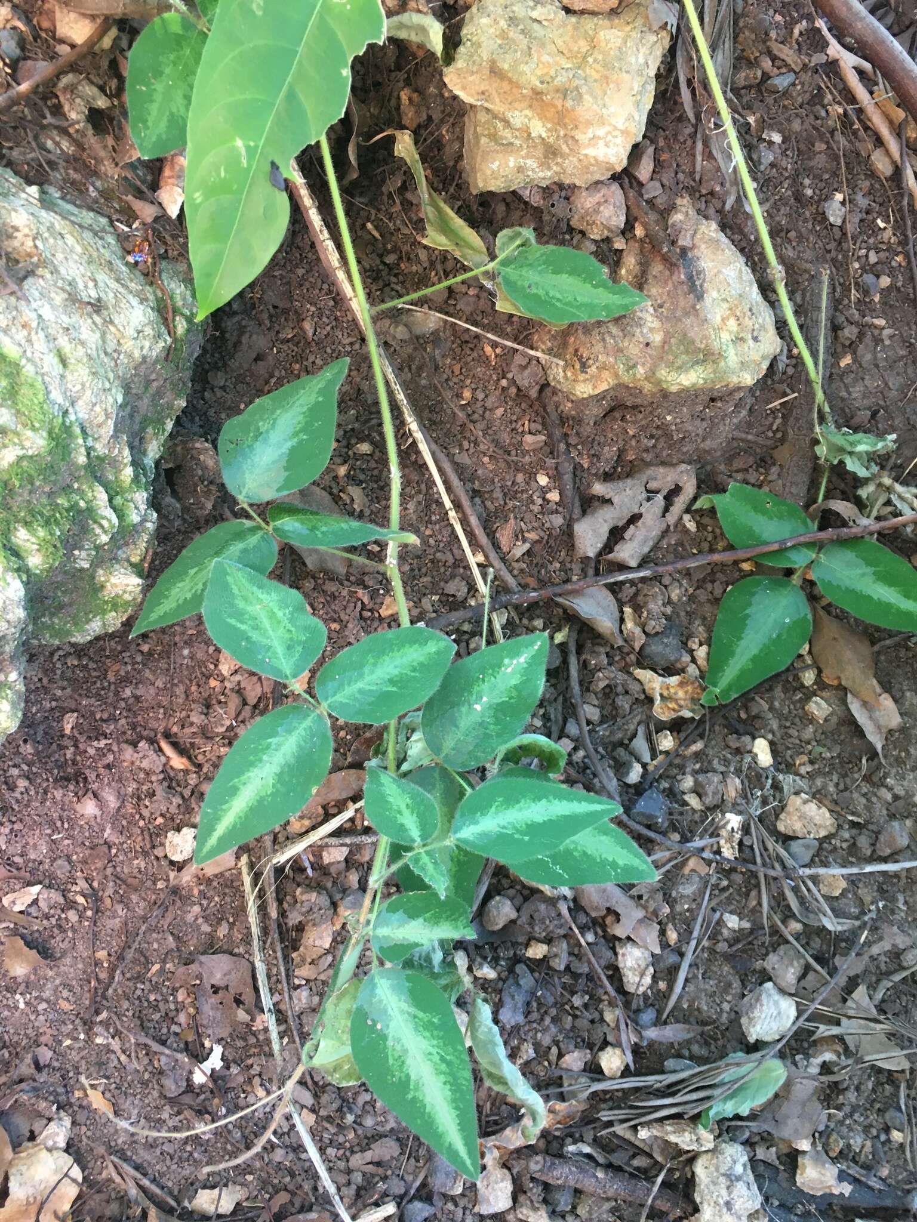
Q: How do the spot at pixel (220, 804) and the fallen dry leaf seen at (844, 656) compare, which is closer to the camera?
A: The spot at pixel (220, 804).
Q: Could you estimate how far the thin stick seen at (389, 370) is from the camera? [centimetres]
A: 41.9 centimeters.
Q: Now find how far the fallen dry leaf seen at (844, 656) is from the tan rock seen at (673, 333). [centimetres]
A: 13.2 centimeters.
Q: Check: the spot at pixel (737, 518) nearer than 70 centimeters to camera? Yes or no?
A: Yes.
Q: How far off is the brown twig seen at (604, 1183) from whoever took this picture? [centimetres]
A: 38.3 centimeters.
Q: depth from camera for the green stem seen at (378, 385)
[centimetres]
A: 39.3 centimeters.
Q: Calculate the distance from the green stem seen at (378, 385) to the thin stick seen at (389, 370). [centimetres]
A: 2.8 centimeters.
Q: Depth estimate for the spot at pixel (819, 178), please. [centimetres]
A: 44.6 centimeters.
